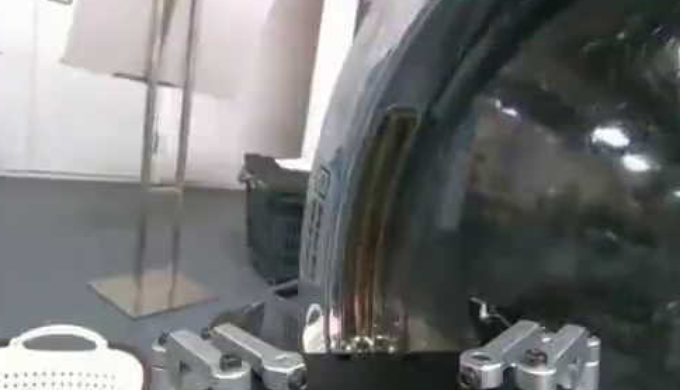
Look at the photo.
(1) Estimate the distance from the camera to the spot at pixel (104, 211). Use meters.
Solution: 2.29m
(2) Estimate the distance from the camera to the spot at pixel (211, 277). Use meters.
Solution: 1.66m
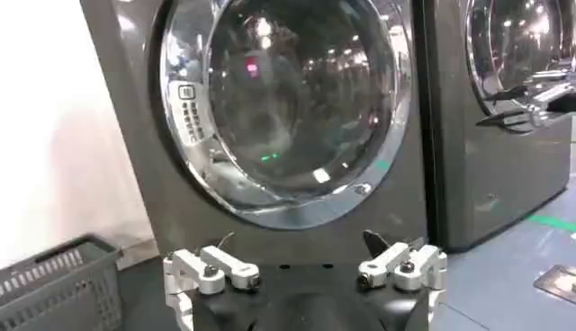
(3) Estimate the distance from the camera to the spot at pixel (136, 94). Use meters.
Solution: 0.48m
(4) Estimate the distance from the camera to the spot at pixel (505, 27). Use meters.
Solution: 0.79m
